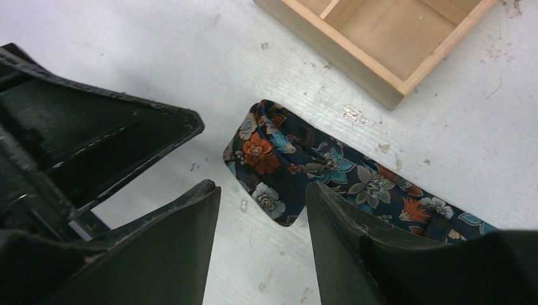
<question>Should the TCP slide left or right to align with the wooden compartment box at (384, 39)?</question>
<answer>right</answer>
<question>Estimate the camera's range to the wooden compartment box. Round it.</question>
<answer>roughly 22cm</answer>
